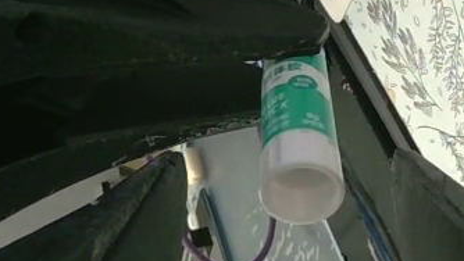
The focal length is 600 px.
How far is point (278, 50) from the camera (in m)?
0.167
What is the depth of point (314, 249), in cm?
55.1
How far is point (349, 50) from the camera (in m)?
0.458
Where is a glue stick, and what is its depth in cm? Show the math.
Pixel: (300, 149)
Edge pixels: (263, 145), (335, 135)
Size in pixels = √((335 − 263)² + (145 − 135)²) = 73 px
True size ≈ 1.7 cm
Distance = focal length × true size / size in pixels = 600 × 1.7 / 73 = 14.0 cm
